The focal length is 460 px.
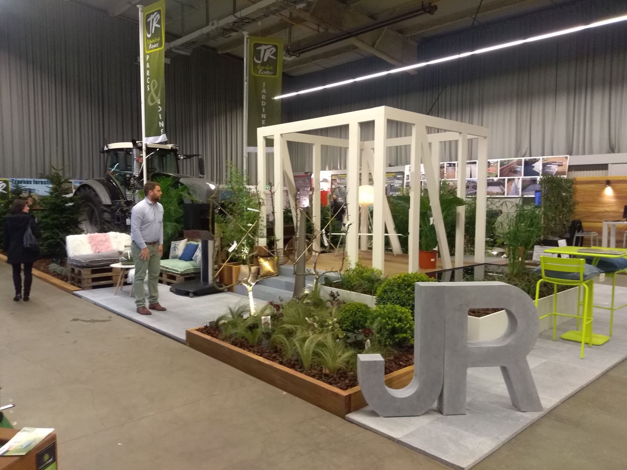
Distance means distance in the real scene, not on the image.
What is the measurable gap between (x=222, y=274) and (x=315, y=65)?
1271cm

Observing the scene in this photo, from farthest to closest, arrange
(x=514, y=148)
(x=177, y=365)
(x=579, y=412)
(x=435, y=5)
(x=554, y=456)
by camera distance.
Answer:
(x=514, y=148)
(x=435, y=5)
(x=177, y=365)
(x=579, y=412)
(x=554, y=456)

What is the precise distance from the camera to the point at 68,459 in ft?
8.18

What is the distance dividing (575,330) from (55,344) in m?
5.36

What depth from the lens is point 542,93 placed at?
12484 millimetres

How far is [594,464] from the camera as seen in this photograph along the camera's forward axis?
2.50 metres

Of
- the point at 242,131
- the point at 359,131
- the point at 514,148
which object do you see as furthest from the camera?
the point at 242,131

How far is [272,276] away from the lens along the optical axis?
680 centimetres

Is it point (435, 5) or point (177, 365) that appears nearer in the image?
point (177, 365)

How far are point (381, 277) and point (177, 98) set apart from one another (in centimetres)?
1288

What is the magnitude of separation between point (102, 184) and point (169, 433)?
25.0 feet

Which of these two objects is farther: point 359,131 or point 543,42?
point 543,42

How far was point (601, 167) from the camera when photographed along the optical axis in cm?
1142

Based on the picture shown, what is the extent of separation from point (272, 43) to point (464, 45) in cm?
661

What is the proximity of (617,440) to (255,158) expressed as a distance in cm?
1728

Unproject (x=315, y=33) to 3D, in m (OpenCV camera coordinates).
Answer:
(0.07, -6.10, 13.90)

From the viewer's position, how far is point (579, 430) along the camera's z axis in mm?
2867

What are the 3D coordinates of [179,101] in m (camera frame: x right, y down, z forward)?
(-4.66, -4.66, 15.93)

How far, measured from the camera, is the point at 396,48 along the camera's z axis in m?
14.0

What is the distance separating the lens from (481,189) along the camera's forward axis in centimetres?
727

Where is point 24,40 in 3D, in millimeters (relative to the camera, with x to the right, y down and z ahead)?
(-7866, -5295, 12453)

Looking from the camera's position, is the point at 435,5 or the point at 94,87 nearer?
the point at 435,5

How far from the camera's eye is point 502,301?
304 centimetres
